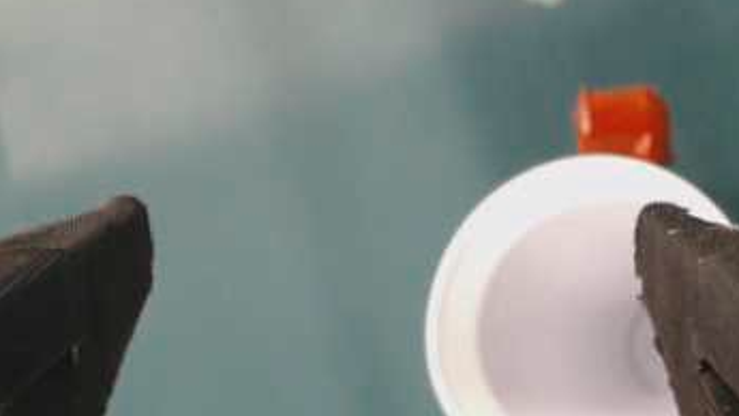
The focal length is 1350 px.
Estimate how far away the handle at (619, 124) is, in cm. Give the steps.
True span ≈ 2.4 cm
Endpoints: (575, 124), (671, 124)
Span in pixels = 671 - 575 = 96 px
Depth = focal length · true span / span in pixels = 1350 · 2.4 / 96 = 33.8 cm
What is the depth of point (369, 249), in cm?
41.6
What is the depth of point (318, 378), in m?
0.416
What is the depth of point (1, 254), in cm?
9.7
